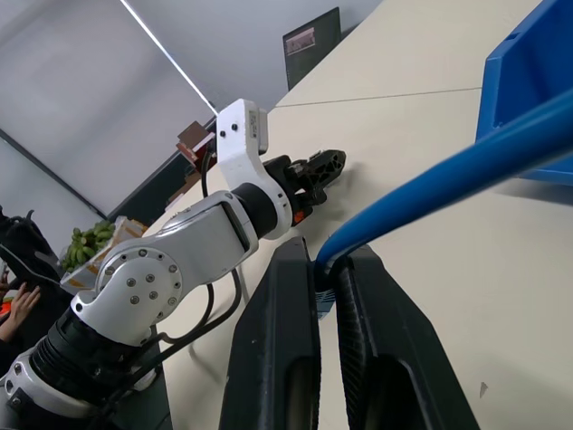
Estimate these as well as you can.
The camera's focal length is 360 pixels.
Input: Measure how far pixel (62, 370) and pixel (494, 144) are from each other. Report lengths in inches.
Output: 10.9
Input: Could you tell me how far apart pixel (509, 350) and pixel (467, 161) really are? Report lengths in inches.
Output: 6.1
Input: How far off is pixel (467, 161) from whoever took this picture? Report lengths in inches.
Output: 2.0
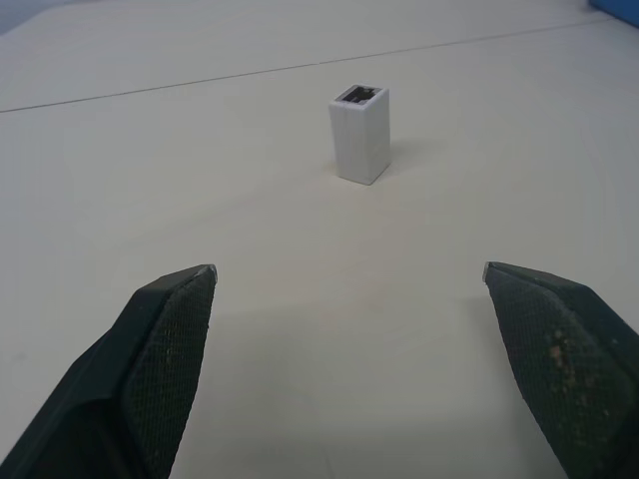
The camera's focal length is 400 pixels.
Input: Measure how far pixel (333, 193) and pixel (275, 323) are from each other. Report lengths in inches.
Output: 2.9
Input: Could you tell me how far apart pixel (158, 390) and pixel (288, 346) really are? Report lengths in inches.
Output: 1.9
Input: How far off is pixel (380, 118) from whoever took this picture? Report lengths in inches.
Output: 6.3
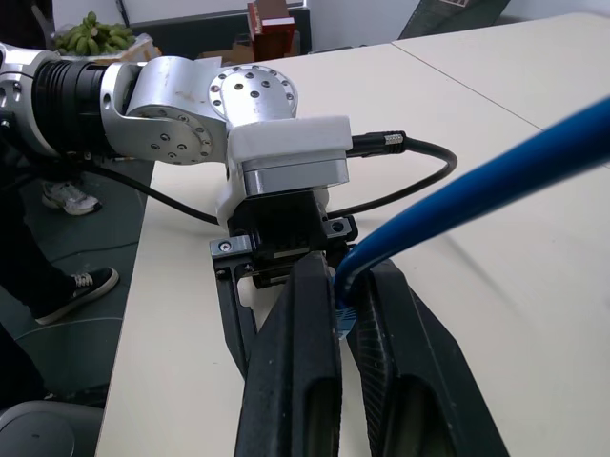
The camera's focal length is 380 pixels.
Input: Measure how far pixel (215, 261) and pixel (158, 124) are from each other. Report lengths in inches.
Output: 3.5
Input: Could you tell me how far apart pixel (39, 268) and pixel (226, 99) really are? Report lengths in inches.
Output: 43.9
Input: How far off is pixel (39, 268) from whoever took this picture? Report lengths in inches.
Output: 41.4
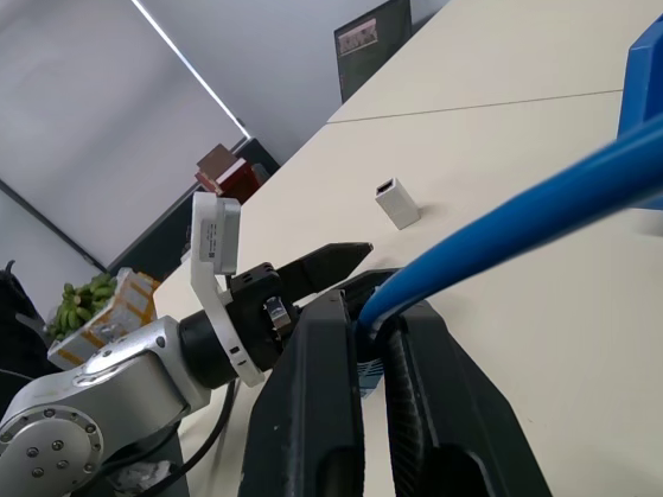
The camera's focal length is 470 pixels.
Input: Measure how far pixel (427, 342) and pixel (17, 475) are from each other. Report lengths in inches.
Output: 10.2
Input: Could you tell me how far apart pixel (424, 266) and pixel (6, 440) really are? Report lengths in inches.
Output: 10.4
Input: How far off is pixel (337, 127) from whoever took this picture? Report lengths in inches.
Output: 26.5
